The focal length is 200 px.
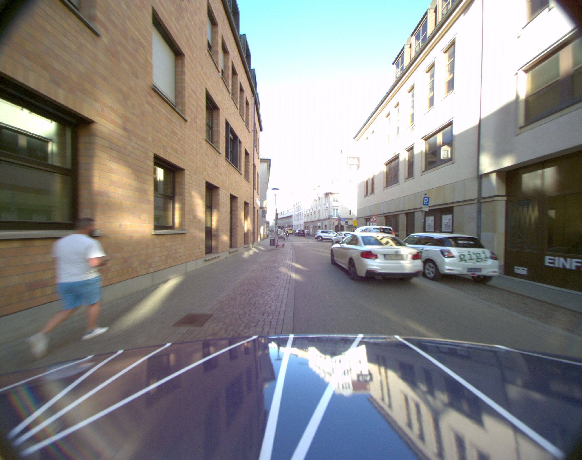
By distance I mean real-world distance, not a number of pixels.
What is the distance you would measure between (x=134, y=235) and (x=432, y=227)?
13604 mm

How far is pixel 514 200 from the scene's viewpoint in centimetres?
771

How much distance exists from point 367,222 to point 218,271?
678 inches

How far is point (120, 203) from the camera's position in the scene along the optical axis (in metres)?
4.39

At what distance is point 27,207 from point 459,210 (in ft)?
45.3

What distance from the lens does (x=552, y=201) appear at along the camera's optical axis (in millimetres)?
6524

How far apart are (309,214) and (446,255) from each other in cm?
4482

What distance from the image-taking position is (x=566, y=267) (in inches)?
244

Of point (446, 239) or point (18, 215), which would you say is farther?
point (446, 239)

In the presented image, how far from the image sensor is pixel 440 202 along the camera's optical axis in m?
10.9

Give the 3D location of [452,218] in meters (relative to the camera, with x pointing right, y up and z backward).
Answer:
(8.09, 0.71, -10.31)

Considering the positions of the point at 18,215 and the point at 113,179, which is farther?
the point at 113,179

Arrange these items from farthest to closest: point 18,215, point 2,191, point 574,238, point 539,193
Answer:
point 539,193, point 574,238, point 2,191, point 18,215

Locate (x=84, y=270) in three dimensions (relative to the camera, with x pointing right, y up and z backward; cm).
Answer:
(-265, -48, -262)

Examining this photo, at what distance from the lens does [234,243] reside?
504 inches

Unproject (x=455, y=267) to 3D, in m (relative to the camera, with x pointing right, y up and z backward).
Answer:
(4.53, -0.98, -5.67)

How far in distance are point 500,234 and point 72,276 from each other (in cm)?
1222

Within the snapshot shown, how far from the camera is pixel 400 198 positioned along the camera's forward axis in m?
14.7

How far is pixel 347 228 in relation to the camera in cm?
3547

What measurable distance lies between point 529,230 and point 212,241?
1244cm

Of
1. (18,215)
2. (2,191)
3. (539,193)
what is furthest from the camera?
(539,193)

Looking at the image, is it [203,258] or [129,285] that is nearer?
[129,285]

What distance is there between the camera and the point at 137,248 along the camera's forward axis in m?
4.88
